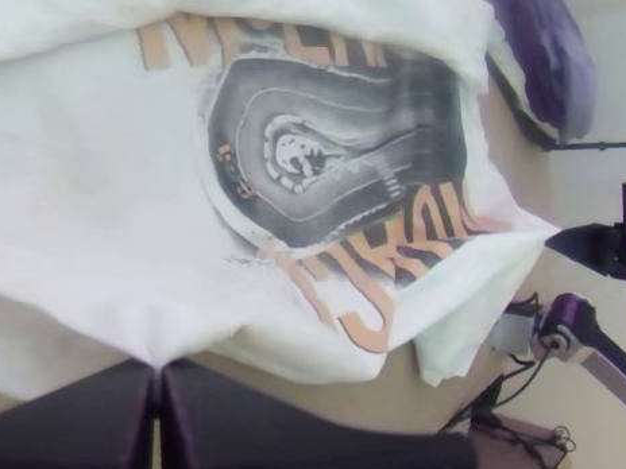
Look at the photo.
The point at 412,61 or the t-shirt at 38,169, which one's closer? The t-shirt at 38,169.
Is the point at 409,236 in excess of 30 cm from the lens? Yes.
